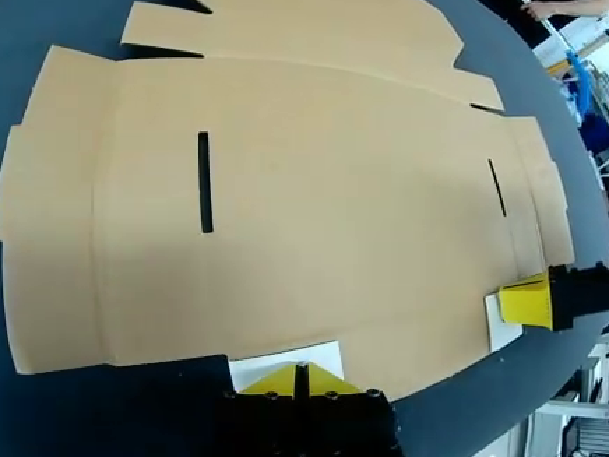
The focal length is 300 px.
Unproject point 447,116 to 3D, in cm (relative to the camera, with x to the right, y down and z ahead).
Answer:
(9.9, -8.0, 17.8)

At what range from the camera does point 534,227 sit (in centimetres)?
18.3

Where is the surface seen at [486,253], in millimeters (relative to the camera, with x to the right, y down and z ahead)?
(109, 13, 152)

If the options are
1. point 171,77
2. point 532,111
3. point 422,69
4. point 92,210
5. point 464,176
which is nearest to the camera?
point 92,210

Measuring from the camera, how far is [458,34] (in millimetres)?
256

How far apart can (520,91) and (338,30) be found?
0.27 meters

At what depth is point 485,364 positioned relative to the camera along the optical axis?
13.3 cm

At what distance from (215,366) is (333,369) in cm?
4.5

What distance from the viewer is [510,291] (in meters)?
0.14

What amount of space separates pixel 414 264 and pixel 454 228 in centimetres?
3.9

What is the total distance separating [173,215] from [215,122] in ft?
0.15

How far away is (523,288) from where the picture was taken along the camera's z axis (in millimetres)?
128

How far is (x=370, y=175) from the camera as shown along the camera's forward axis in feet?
0.45

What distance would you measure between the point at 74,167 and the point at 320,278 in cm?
11.4

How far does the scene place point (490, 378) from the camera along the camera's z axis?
13.2 cm

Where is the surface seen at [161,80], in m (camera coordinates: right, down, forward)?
(-0.069, -0.074, 0.119)

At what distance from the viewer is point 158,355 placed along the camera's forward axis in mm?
87

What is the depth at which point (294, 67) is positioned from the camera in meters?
0.14

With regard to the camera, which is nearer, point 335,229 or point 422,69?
point 335,229

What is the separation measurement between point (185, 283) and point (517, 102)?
0.37 m

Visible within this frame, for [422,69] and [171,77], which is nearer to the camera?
[171,77]

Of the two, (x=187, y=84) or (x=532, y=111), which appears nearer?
(x=187, y=84)

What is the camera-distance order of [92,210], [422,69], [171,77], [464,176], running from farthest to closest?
[422,69], [464,176], [171,77], [92,210]
